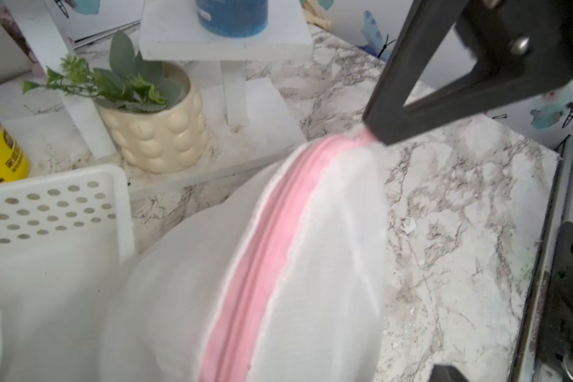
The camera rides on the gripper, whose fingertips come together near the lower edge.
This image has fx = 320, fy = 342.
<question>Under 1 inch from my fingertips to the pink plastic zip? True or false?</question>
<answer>False.</answer>
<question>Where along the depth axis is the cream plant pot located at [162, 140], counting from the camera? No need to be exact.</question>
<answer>Approximately 13 inches.</answer>
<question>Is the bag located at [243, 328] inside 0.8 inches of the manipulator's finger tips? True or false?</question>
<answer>False.</answer>
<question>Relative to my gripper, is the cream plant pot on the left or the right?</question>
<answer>Left.</answer>
